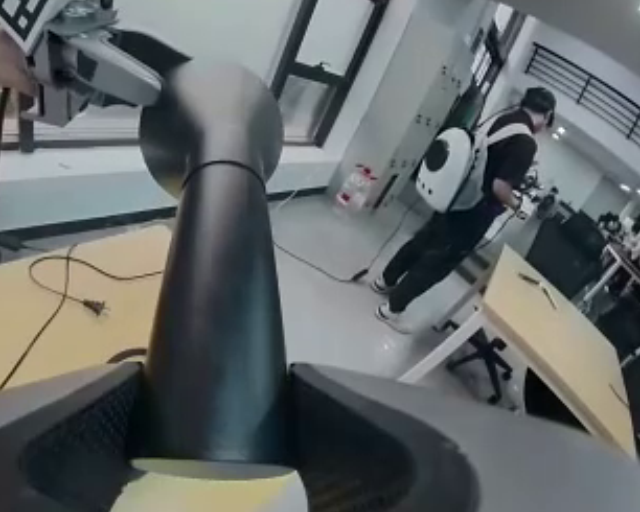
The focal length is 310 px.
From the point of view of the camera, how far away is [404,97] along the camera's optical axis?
2.53 meters

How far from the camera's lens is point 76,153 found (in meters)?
1.29

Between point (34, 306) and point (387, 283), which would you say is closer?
point (34, 306)

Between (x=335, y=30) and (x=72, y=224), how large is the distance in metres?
2.43

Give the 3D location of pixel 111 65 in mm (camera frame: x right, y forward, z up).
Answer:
(-152, 178, 147)

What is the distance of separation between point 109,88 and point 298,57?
2402 mm

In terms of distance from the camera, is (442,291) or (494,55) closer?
(442,291)

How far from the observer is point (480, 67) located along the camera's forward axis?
4.84 m

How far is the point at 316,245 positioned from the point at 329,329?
771mm

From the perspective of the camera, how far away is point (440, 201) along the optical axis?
1.63 m

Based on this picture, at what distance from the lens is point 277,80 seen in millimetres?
2091

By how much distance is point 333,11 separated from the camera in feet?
6.79

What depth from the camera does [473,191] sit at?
1.58 meters

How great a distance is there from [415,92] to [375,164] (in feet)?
2.26

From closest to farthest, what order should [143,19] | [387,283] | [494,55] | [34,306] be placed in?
[34,306]
[143,19]
[387,283]
[494,55]

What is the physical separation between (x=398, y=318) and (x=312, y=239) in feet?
2.78

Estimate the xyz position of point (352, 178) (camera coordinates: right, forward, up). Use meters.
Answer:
(0.304, 2.839, 0.680)

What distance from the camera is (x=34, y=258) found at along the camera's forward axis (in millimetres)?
464

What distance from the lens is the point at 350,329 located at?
1944mm

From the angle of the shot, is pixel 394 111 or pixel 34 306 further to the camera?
pixel 394 111

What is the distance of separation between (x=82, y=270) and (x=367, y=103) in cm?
276.8

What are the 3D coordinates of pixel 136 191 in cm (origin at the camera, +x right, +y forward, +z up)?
(-102.2, 155.1, 35.9)

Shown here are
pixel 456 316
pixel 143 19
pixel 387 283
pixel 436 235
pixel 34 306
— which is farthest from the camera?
pixel 456 316
